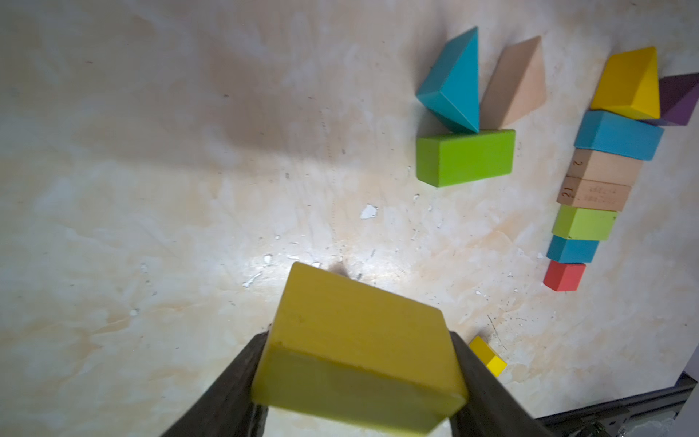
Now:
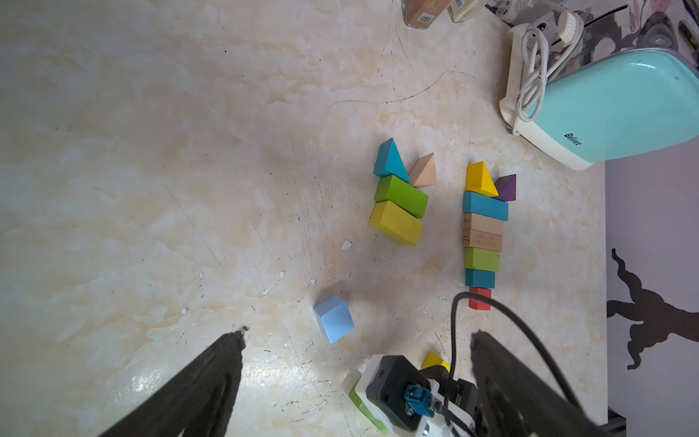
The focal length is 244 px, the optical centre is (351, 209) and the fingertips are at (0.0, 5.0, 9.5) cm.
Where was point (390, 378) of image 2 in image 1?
out of view
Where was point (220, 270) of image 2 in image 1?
[172, 259]
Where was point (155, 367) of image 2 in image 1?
[117, 373]
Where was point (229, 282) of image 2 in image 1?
[189, 273]
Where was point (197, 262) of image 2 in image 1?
[133, 251]
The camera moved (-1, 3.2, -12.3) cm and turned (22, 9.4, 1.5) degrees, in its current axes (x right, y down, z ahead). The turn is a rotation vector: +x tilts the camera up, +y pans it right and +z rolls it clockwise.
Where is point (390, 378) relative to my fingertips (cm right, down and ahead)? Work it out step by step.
Same point in image 1: out of view, so can't triangulate
Depth by eye ≈ 16.9 cm
Right of the camera ≈ 2.7 cm
Down from the camera ≈ 11.0 cm
Offset = (right, down, depth) − fingertips = (2.7, 11.0, 16.9) − (0.0, 5.0, 9.5) = (2.7, 6.0, 7.4) cm
Between the fingers? no
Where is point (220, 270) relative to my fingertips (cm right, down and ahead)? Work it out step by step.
Same point in image 1: (172, 259)
Lens distortion: small
Without the rotation = (172, 259) rotated by (-22, -9.4, -1.5) degrees = (56, 400)
Parallax in x = 56 − 220 = -164 px
Pixels from centre = 56 − 351 = -295 px
Depth = (focal length × move right − pixels from centre × move ahead) / parallax = (244 × (-1) − (-295) × (-12.3)) / (-164) = (-244 − 3628.5) / (-164) = -3872.5 / (-164) = 23.6 cm
Right of the camera ≈ -12.7 cm
Down from the camera ≈ 5.5 cm
Offset = (right, down, depth) − fingertips = (-12.7, 5.5, 23.6) − (0.0, 5.0, 9.5) = (-12.7, 0.5, 14.1) cm
Between the fingers? no
